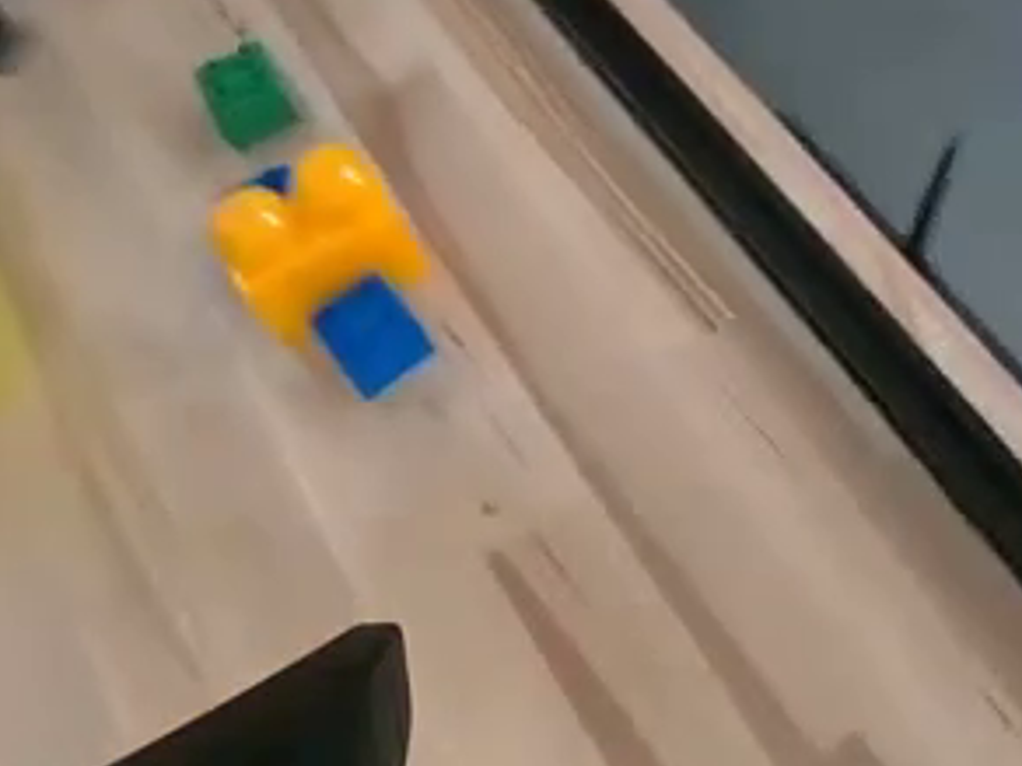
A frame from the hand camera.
**Should someone behind the camera, looking the same way, grab the small orange block at x=320, y=239 with their left or right hand to avoid reaching across their body?
(A) right
(B) left**
B

**Nudging the small orange block at x=320, y=239 so it sits nearer the image's vertical centre line means moving it which way, right or left?
(A) right
(B) left**
A

